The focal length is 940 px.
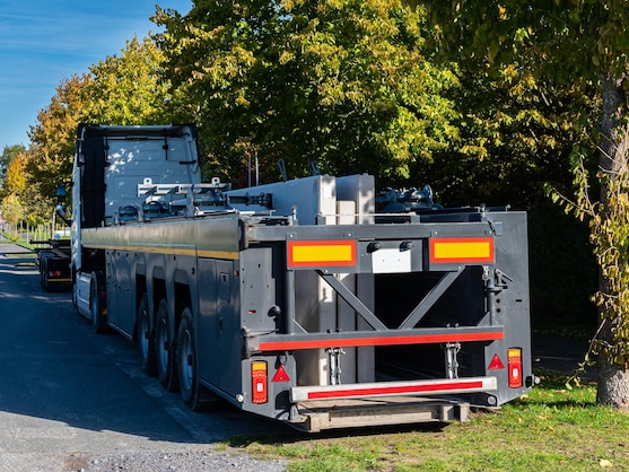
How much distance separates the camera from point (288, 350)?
757 cm

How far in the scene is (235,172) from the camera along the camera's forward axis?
2463 cm

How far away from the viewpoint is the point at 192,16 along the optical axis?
16.2m

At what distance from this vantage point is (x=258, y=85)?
1608cm

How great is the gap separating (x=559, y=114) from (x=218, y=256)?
35.2 ft

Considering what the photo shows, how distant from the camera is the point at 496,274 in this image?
8.04 m

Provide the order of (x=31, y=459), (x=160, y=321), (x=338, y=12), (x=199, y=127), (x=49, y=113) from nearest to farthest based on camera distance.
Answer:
(x=31, y=459) → (x=160, y=321) → (x=338, y=12) → (x=199, y=127) → (x=49, y=113)

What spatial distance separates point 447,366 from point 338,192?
6.61 feet

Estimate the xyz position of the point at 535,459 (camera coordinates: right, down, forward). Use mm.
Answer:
(1685, 1698, 7201)

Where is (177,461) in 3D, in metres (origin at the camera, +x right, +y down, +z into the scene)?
(-1.07, 1.77, 7.40)

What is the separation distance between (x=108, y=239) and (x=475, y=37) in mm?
7931

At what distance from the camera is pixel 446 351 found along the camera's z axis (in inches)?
320

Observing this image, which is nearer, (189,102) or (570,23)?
(570,23)

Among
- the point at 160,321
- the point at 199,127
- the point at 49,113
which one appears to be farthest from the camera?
the point at 49,113

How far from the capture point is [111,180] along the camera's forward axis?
18.0 metres

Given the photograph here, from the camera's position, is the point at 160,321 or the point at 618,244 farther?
the point at 160,321

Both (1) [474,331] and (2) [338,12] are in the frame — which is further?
(2) [338,12]

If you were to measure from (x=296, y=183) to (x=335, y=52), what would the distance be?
6110 mm

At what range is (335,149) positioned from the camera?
16.8 meters

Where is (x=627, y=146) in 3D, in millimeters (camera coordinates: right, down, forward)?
(2990, -858, 9054)

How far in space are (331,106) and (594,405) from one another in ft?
25.9

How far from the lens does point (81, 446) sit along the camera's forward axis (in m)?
8.05

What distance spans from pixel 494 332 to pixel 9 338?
10223 mm
